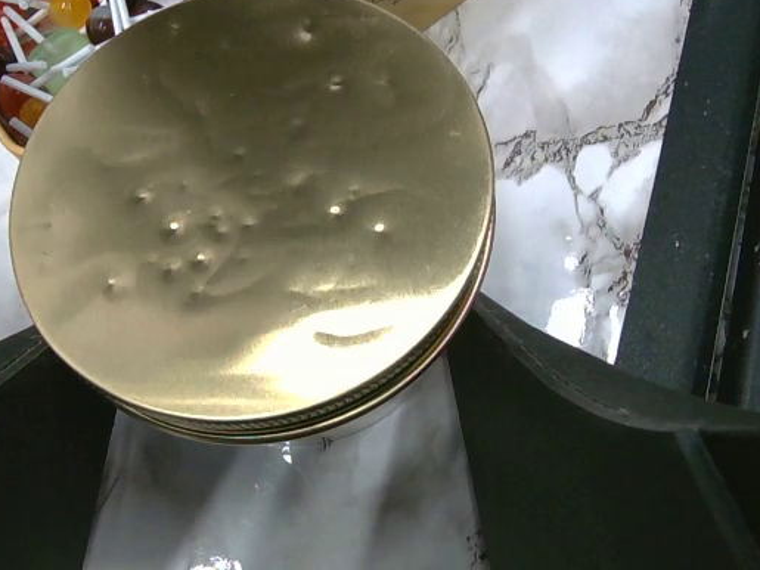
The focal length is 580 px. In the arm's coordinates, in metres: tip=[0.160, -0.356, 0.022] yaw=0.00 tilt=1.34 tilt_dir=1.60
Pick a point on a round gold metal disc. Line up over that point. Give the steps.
Round gold metal disc: at (254, 201)
Where the gripper would land: (292, 295)
Offset right in the image ≈ 0.002 m
Offset up in the image ≈ -0.005 m, after correcting for the viewing angle (in raw pixels, the point is above the landing spot)
Image right, in the arm's axes = (cos(yaw), sin(yaw)) = (cos(0.00), sin(0.00)) = (1.000, 0.000)
Image up, in the arm's axes = (-sin(yaw), cos(yaw)) = (0.000, 1.000)
Move = offset right × image right + offset up × image up = 0.002 × (1.000, 0.000) + (-0.005) × (0.000, 1.000) = (0.002, -0.005) m
Goal = tip + move = (0.160, -0.356) + (0.002, -0.005) = (0.162, -0.361) m
Length of the move = √(0.002² + (-0.005)²) = 0.005 m
Lined up before the move (within 0.02 m)? 0.005 < 0.02, so yes
